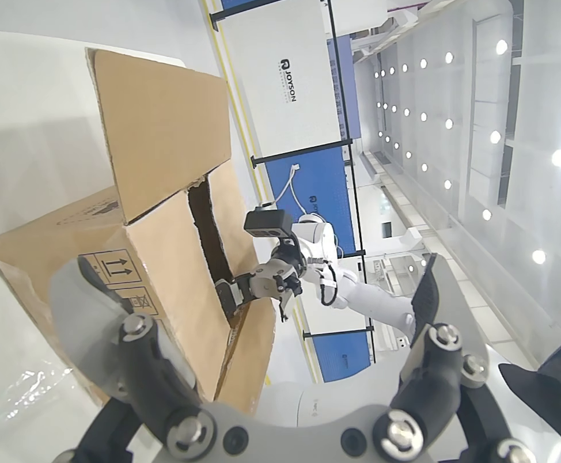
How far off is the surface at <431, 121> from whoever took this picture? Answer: Approximately 632 cm.
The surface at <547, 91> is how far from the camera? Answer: Approximately 345 cm.
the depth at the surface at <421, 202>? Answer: Approximately 688 cm.
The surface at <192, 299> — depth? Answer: Approximately 30 cm.
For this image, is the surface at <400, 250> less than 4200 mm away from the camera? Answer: No.
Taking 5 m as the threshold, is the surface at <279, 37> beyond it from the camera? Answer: No.
